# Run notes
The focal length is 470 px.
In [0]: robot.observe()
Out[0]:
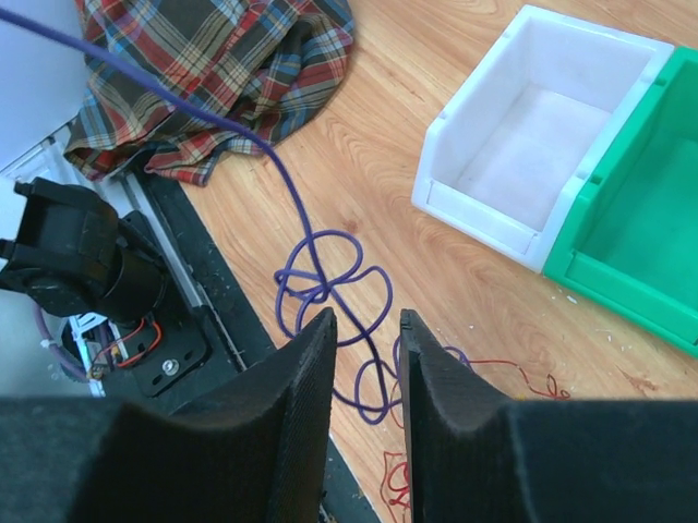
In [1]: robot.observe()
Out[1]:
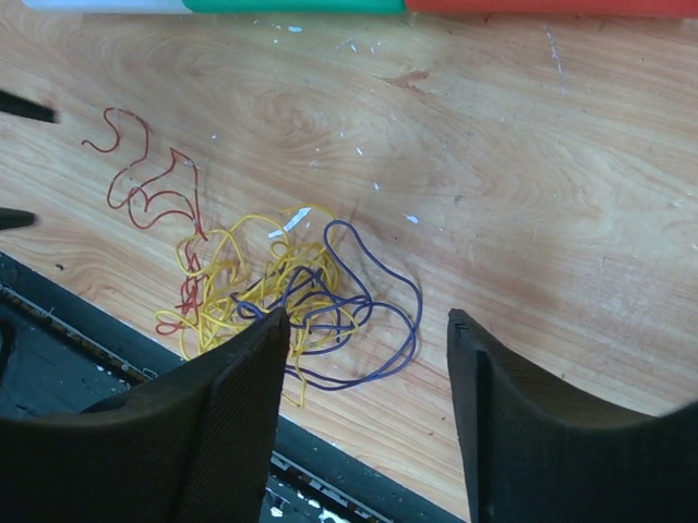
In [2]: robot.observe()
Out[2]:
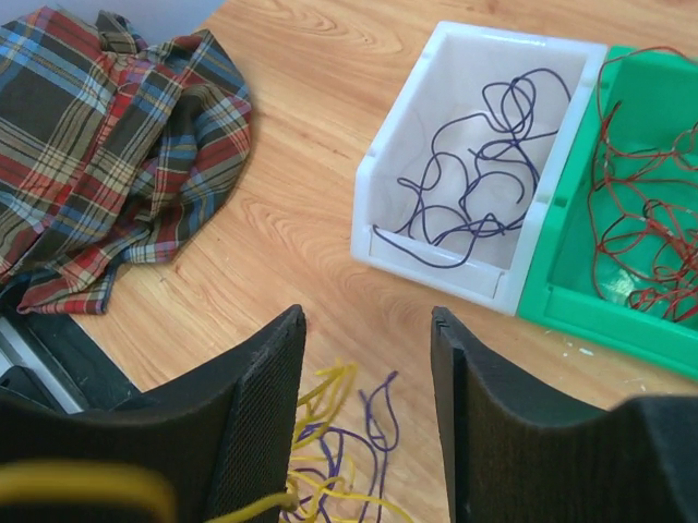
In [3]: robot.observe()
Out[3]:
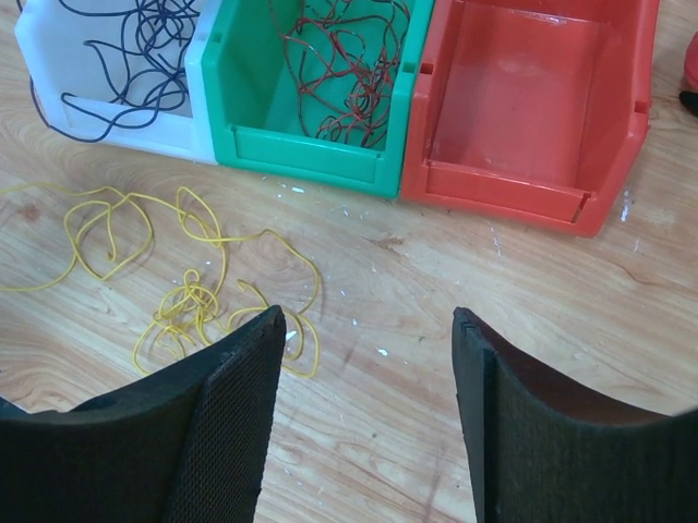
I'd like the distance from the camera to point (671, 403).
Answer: 26.5 centimetres.
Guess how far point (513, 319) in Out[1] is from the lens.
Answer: Roughly 22.4 centimetres.
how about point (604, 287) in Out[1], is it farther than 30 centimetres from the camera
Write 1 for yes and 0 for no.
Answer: 0
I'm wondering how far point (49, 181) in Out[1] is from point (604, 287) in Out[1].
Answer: ~36.5 centimetres
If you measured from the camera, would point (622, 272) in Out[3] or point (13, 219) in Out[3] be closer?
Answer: Point (622, 272) in Out[3], by the look of it.
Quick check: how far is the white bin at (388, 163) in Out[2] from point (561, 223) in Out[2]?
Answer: 12.0 centimetres or so.
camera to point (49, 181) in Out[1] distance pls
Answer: I'd say 34.8 centimetres.
